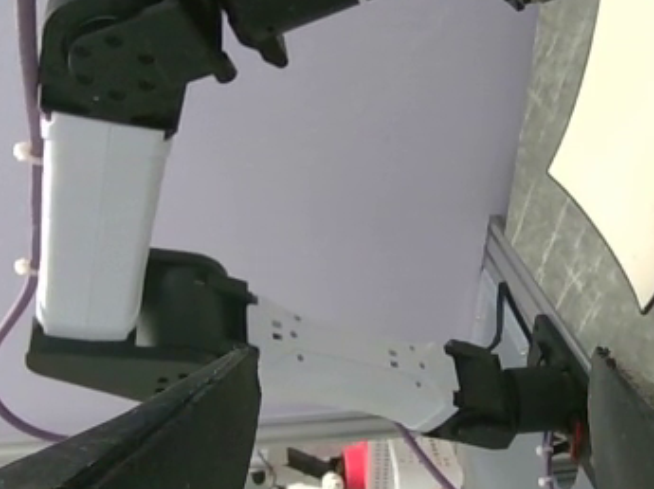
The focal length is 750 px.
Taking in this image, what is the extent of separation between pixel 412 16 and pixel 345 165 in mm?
181

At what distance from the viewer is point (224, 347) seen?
508 millimetres

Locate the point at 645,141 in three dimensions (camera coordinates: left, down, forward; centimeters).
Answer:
(-23.7, -7.8, 53.0)

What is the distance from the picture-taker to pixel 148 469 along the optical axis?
99 millimetres

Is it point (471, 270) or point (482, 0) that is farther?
point (471, 270)

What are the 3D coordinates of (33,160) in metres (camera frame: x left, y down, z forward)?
(0.144, -0.042, 0.398)

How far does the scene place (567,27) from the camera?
697 mm

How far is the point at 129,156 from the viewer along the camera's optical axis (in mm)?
365

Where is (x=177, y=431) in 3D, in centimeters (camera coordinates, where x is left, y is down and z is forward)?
(2.1, 2.6, 10.8)

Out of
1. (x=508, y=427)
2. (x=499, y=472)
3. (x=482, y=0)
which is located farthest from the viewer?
(x=499, y=472)

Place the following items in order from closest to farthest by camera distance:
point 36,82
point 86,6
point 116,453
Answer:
point 116,453 < point 86,6 < point 36,82

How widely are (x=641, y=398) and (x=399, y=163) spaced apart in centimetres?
77.1

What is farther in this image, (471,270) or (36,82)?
(471,270)

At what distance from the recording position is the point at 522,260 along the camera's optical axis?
0.825 m

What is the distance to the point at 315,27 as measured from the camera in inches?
30.87

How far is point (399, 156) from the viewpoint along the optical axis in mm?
863

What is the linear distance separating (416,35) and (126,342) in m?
0.480

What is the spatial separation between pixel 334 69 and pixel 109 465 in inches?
29.44

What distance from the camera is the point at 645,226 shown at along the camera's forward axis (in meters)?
0.525

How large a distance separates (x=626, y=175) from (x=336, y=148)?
0.374m

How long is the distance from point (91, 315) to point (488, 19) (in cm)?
53.9

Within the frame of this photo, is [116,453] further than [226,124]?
No

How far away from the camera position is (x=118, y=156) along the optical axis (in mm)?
365
